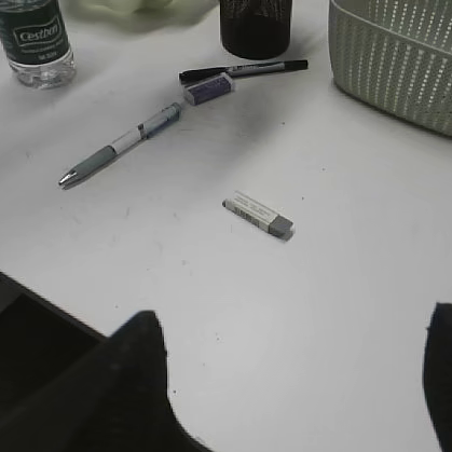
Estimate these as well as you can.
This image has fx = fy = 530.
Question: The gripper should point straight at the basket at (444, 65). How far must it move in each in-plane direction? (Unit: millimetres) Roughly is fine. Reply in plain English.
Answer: Jog 130 millimeters right and 21 millimeters up.

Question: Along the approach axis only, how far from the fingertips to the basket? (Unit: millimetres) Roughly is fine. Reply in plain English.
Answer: 366 millimeters more.

